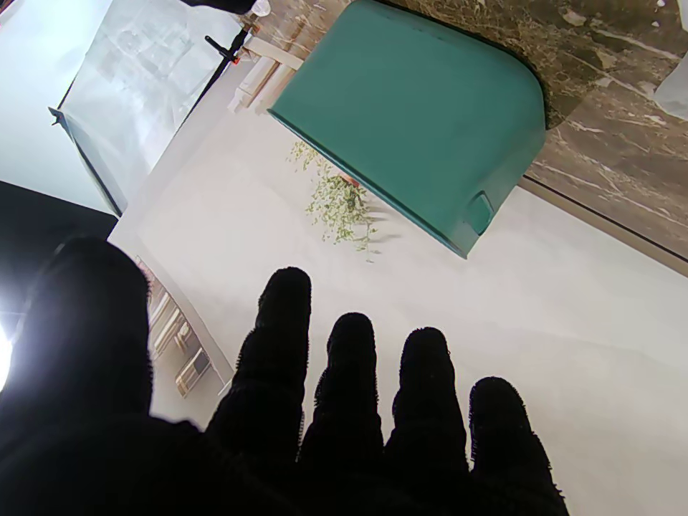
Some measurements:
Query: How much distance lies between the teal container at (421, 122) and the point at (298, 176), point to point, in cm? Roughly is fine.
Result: 59 cm
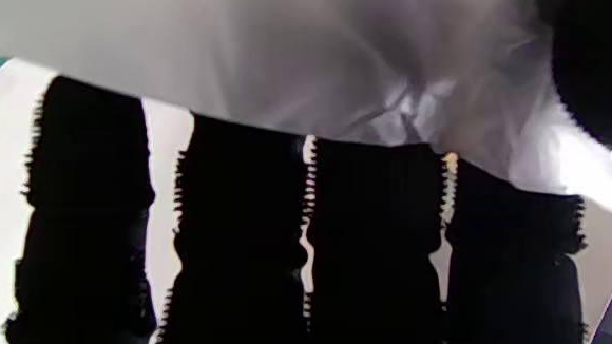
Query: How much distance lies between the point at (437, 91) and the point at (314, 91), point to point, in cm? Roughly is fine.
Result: 2 cm
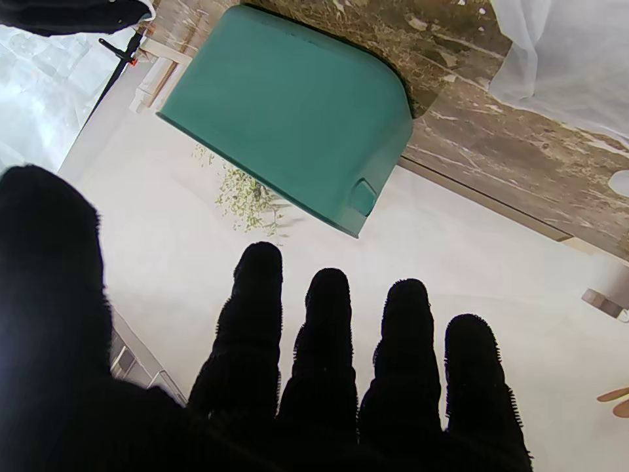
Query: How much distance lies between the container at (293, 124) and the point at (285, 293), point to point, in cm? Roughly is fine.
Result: 45 cm
